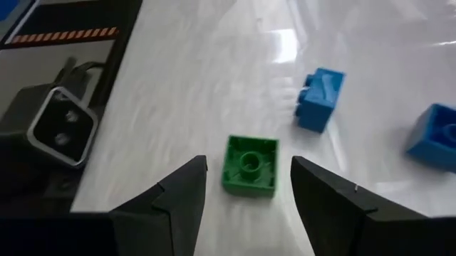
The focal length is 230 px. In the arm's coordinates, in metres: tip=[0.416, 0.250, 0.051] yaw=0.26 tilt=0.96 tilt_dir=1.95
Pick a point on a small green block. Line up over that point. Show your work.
Small green block: at (249, 165)
Where the gripper would land: (254, 190)
Gap right in the picture ~ -0.002 m
Gap up in the picture ~ 0.016 m
Picture right, in the arm's axes = (cos(yaw), sin(yaw)) = (cos(0.26), sin(0.26)) = (0.966, 0.257)
Picture up, in the arm's axes = (-sin(yaw), cos(yaw)) = (-0.257, 0.966)
Move = gap right * picture right + gap up * picture up = -0.002 * (0.966, 0.257) + 0.016 * (-0.257, 0.966) = (-0.006, 0.015) m
Goal = tip + move = (0.416, 0.250) + (-0.006, 0.015) = (0.410, 0.265) m
Length of the move = sqrt((-0.006)**2 + 0.015**2) = 0.016 m
Lined up already (within 0.02 m)? 0.016 < 0.02, so yes
